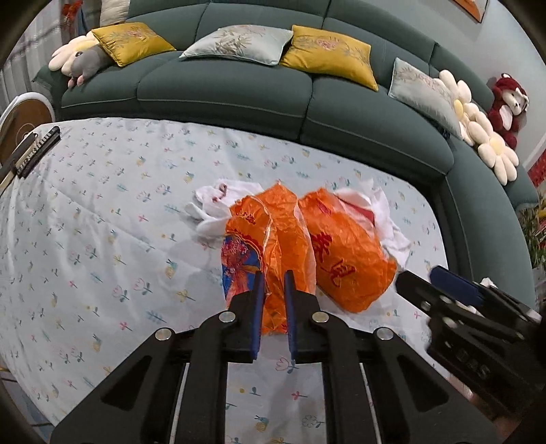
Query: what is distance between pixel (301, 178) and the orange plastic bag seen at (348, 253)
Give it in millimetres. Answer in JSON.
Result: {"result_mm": 159}
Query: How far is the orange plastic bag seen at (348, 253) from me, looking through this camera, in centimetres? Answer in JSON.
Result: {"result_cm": 18}
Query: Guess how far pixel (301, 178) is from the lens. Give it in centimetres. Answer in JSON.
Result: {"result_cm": 31}
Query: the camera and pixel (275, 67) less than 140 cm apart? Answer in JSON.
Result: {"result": true}
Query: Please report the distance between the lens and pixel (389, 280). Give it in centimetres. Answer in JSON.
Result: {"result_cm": 18}
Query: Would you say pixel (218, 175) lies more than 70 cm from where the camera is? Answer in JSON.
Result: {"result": false}
